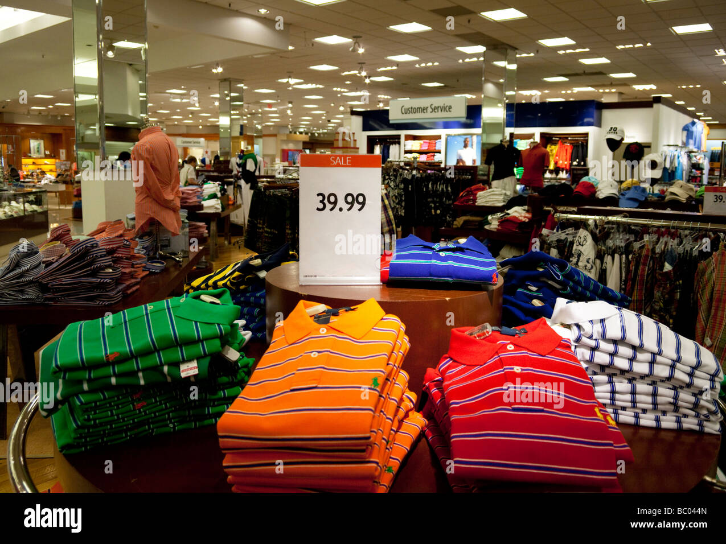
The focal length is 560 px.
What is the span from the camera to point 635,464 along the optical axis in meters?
1.22

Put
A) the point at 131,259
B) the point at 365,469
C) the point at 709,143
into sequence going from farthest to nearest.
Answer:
the point at 709,143 → the point at 131,259 → the point at 365,469

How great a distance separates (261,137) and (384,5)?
25.0 meters

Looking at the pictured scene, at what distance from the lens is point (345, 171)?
1.83m

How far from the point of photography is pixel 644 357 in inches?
51.9

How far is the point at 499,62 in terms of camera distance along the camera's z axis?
11.1 metres

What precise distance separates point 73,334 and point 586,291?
5.20ft

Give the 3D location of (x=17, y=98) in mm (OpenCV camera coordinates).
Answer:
(-10860, -5448, 17691)

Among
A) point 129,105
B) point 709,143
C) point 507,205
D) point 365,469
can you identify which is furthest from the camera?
point 709,143

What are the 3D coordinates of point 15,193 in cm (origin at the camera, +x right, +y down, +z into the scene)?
(-534, -121, 866)

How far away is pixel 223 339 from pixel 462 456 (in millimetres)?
597

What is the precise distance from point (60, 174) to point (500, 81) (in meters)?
20.3

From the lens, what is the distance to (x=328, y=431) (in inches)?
36.9

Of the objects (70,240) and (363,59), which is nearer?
(70,240)

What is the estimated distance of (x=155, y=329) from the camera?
121cm

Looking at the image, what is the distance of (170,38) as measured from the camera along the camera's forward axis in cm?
1147

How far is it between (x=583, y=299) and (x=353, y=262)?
82 centimetres

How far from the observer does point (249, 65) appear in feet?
43.2

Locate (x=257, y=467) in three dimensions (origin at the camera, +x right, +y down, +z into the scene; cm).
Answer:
(-18, 34, 96)

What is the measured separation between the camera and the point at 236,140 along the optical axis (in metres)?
16.4

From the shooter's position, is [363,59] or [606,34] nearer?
[606,34]

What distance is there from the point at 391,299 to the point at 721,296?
217 cm

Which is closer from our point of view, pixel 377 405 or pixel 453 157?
pixel 377 405
